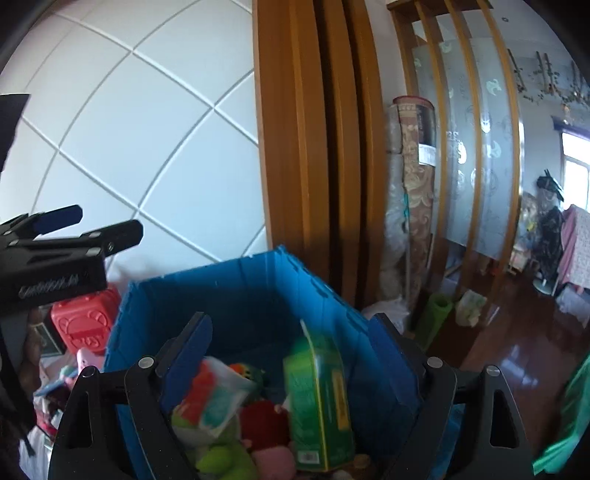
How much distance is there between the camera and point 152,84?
1.603 feet

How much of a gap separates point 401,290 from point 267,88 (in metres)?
1.05

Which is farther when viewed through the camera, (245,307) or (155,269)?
(155,269)

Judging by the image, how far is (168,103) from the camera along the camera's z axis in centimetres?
54.3

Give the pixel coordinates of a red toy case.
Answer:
[83,321]

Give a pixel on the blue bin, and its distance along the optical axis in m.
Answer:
(236, 295), 0.573 m

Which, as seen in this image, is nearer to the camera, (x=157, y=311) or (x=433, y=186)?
(x=157, y=311)

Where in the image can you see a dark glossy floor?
(516,351)

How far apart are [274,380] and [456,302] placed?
106.3 cm

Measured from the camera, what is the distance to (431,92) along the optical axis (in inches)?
33.35

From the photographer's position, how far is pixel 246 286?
1.900 feet

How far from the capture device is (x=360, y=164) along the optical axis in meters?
0.78

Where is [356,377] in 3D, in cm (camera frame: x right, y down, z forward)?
(10.5, 20.1, 31.4)

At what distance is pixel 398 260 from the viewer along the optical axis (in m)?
0.99

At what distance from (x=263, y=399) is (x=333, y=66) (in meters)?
1.01

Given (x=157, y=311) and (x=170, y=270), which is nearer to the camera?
(x=157, y=311)

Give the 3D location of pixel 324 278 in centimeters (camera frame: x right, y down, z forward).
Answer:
(12.9, 10.1, 86.2)

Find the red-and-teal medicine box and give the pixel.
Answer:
(214, 395)

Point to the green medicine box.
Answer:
(321, 399)

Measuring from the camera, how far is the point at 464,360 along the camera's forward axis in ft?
3.08

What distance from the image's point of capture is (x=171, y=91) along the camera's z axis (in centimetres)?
52.9

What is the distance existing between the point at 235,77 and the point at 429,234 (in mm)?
1096
